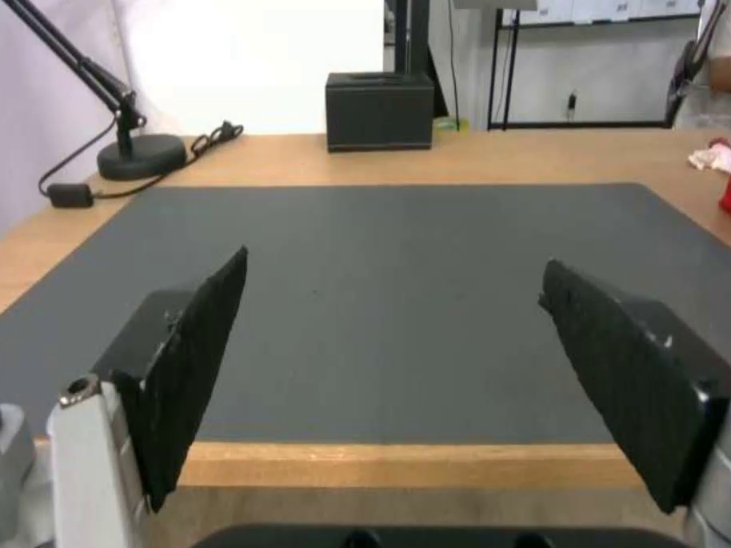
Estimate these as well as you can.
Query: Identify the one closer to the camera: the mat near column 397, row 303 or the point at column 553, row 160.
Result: the mat near column 397, row 303
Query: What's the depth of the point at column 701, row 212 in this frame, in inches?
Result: 22 inches
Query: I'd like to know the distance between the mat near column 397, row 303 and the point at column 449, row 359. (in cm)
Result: 8 centimetres
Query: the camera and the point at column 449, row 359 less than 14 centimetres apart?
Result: no
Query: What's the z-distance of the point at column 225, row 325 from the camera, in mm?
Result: 116 millimetres
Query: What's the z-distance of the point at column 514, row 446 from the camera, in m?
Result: 0.28 metres
